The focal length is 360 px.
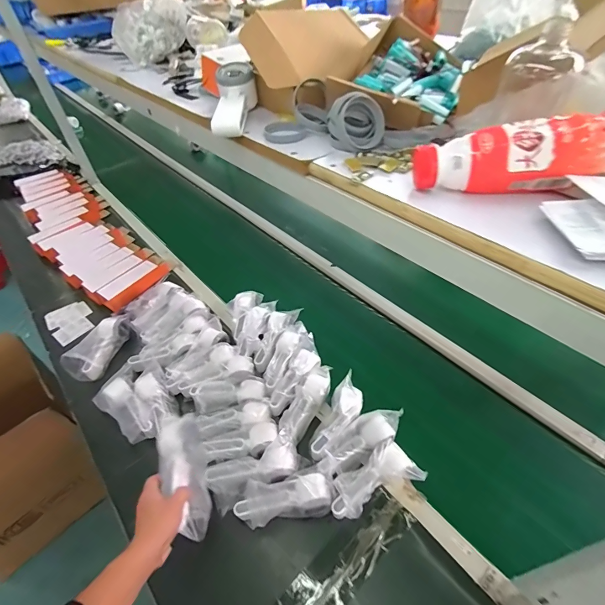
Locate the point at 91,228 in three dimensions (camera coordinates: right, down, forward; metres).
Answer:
(-0.748, -0.262, 1.260)

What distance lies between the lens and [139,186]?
76.59 inches

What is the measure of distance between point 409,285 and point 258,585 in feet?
3.265

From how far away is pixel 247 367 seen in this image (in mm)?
825

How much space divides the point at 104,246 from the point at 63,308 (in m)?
0.247

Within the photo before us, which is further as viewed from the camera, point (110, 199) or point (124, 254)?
point (110, 199)

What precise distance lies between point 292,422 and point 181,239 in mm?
1683

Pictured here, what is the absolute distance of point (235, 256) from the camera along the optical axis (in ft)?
6.985

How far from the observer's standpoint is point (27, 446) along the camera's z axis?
1.021m

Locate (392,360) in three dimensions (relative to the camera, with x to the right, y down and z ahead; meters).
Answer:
(0.273, 0.175, 1.079)

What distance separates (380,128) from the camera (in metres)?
0.434

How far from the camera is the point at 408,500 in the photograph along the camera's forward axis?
0.640 meters

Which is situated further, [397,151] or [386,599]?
[386,599]

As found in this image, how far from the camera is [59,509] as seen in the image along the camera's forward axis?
1.257 m

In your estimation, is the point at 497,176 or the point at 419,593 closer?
the point at 497,176

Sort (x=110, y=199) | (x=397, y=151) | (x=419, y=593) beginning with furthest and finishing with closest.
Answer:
(x=110, y=199)
(x=419, y=593)
(x=397, y=151)

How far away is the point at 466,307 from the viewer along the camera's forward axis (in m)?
1.140

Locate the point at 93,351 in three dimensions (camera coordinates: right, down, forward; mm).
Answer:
(-524, 123, 893)

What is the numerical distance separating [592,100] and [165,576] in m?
0.897

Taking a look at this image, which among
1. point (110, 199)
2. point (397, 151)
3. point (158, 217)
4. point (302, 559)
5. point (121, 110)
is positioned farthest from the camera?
point (121, 110)

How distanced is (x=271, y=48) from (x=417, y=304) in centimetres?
95.0

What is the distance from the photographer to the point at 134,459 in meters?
0.748

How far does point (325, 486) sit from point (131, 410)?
447 millimetres
